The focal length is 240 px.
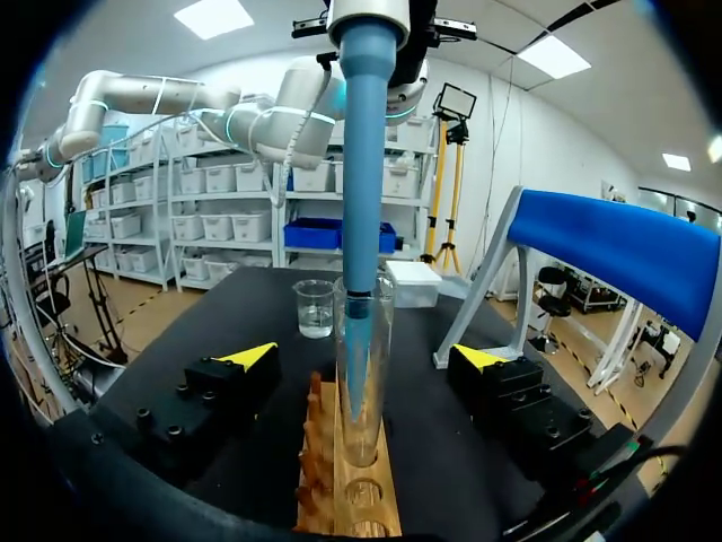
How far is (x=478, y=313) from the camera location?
48.4 cm

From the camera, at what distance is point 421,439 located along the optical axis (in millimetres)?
200

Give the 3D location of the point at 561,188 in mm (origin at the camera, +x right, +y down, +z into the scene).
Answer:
(2594, -1006, 2245)

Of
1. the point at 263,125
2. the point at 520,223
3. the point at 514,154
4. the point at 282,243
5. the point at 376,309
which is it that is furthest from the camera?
the point at 514,154

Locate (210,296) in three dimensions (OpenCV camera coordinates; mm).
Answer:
(-355, 74, 458)

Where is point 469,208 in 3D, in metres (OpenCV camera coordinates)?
(1.094, -0.584, 2.291)

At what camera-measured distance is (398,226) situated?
2.287m

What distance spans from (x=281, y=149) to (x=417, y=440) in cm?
39.6

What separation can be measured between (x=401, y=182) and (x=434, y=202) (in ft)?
0.929

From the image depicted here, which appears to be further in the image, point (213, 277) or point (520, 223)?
point (213, 277)

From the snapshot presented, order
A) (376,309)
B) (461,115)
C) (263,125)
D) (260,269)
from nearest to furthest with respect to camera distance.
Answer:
1. (376,309)
2. (263,125)
3. (260,269)
4. (461,115)

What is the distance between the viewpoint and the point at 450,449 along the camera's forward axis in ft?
0.598

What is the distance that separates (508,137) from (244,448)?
10.002ft

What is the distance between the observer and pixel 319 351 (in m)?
0.345

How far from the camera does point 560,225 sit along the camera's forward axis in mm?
174

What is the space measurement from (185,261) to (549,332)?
358.2cm

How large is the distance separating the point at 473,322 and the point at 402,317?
152 millimetres

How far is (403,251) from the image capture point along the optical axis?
6.156ft

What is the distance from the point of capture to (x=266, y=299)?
487 millimetres

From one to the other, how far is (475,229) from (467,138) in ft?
3.460

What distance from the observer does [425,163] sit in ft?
6.394

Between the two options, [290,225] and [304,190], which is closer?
[304,190]

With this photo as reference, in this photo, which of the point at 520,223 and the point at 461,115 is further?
the point at 461,115
